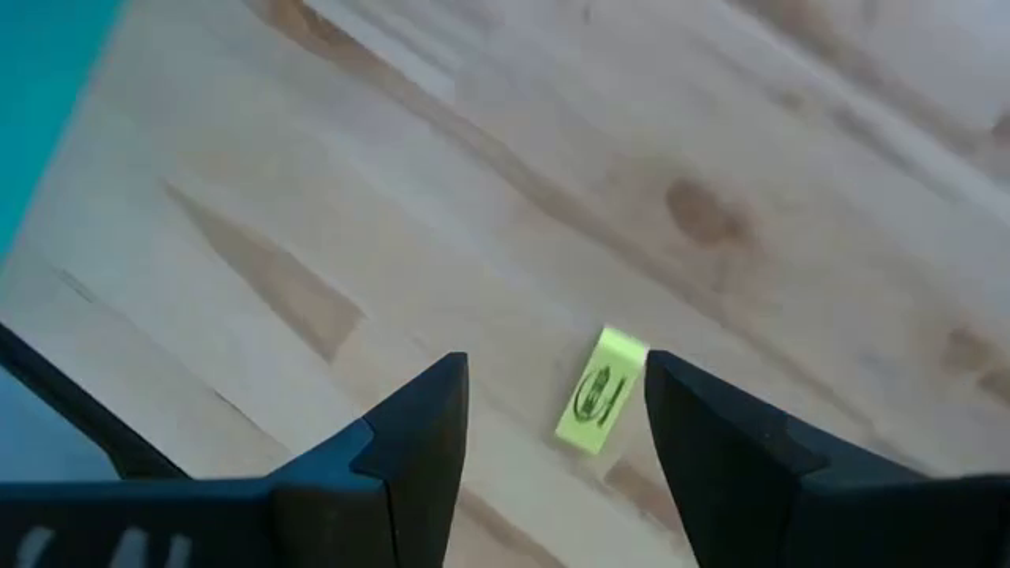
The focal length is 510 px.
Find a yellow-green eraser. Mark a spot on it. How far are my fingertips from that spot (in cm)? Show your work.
Where the fingertips would meet: pixel (564, 372), depth: about 10.9 cm
Yellow-green eraser: pixel (600, 392), depth: about 20.9 cm
Forward = object depth - fingertip depth = 20.9 - 10.9 = 10.0 cm
Right of the fingertips: about 2.4 cm
Down from the fingertips: about 2.5 cm
Straight-line distance = sqrt(forward^2 + right^2 + down^2) = sqrt(10.0^2 + 2.4^2 + 2.5^2) = 10.6 cm
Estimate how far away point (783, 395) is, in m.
0.199
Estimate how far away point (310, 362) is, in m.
0.236
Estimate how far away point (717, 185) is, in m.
0.192
